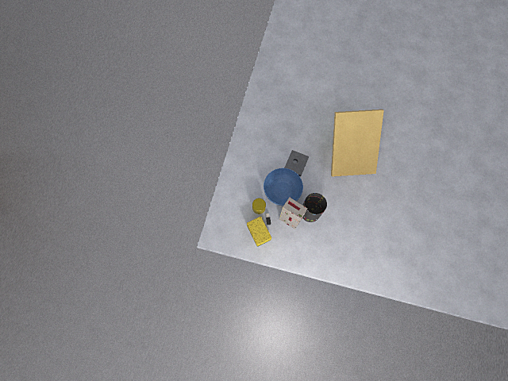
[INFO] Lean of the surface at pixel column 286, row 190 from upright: 90°
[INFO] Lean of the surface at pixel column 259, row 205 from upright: 89°
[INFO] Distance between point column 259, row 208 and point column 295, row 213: 6.8 in
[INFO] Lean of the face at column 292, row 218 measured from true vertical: 0°
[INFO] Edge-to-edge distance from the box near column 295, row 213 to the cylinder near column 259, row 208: 2.4 in
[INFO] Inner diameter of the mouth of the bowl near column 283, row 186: 5.6 in
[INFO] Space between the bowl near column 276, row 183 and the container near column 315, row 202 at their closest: 0.9 in
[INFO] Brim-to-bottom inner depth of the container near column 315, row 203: 4.5 in
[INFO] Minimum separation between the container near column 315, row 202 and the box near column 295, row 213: 0.3 in
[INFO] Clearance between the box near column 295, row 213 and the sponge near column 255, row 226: 2.4 in
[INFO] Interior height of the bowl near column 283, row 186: 1.9 in
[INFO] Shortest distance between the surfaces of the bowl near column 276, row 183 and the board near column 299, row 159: 0.8 in
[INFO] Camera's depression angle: 71°
